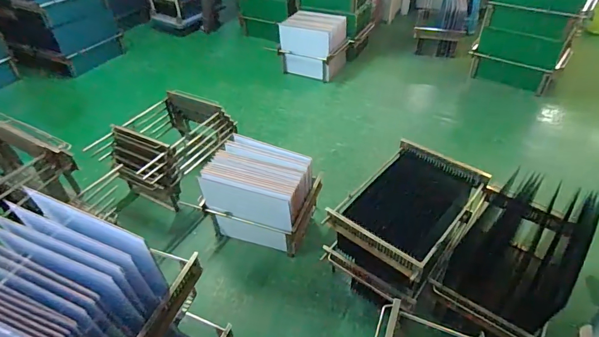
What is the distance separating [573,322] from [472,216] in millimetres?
557

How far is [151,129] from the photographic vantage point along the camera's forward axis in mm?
2428

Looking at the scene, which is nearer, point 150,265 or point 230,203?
point 150,265

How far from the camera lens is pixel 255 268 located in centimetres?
191.8

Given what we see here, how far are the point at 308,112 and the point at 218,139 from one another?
0.799 metres

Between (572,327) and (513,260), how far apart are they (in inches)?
14.94

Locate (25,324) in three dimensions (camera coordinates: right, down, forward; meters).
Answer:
(-0.822, 0.468, 1.135)

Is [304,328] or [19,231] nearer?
[19,231]

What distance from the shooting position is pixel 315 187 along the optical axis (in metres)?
1.969

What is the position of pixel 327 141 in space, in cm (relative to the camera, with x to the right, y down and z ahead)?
(18.6, -18.3, 255.0)

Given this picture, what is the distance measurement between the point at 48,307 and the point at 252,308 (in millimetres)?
820

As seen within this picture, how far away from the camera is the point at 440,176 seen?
174.3 centimetres

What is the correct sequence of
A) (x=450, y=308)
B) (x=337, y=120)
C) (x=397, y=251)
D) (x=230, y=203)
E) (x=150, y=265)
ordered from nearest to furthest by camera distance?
(x=150, y=265)
(x=397, y=251)
(x=450, y=308)
(x=230, y=203)
(x=337, y=120)

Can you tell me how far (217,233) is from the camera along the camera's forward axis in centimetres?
204.2

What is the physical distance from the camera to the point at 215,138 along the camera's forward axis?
2301mm

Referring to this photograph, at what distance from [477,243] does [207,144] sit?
5.034ft

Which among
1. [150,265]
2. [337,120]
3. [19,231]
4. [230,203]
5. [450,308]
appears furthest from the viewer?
[337,120]

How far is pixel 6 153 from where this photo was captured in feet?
5.851

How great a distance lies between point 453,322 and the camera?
4.863 feet

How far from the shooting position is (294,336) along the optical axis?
162.0cm

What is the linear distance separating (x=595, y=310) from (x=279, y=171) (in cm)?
139.8

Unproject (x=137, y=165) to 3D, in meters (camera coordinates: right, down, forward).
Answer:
(-0.865, -0.013, 2.018)

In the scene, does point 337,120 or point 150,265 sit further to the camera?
point 337,120
